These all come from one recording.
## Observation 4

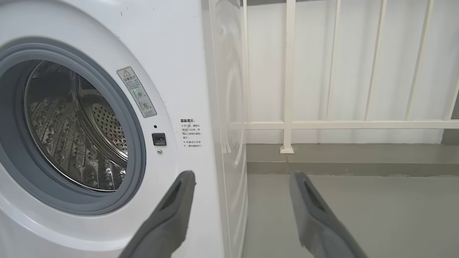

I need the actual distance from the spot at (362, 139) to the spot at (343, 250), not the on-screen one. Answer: About 59.7 in apart.
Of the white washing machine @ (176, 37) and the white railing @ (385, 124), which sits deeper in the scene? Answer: The white railing is deeper.
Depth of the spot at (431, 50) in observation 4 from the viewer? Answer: Maybe 48.0 in.
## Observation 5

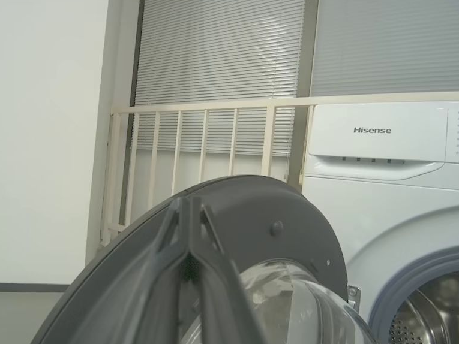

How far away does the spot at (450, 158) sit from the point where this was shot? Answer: That's 18.0 in.
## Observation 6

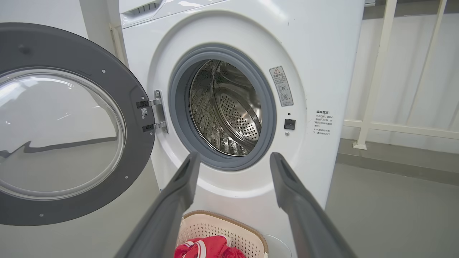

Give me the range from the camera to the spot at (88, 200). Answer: 18.8 in.
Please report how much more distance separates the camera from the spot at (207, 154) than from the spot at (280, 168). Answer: 19.1 in farther.
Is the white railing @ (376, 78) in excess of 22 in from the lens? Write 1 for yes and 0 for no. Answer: 1
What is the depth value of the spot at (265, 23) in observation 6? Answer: Somewhere near 12.7 in.
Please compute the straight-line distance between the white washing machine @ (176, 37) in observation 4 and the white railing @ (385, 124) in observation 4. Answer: Looks like 48.7 in.
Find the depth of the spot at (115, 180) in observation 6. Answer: The depth is 20.3 in.
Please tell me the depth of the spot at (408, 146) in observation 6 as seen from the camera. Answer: Roughly 42.9 in from the viewpoint.
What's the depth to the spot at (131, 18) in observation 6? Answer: Around 19.3 in.
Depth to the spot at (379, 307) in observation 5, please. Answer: I'd estimate 19.7 in.
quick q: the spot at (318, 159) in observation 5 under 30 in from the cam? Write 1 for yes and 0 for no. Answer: 1
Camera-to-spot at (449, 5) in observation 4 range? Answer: It's roughly 45.3 in from the lens.
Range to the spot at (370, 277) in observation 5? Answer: It's roughly 20.1 in from the lens.
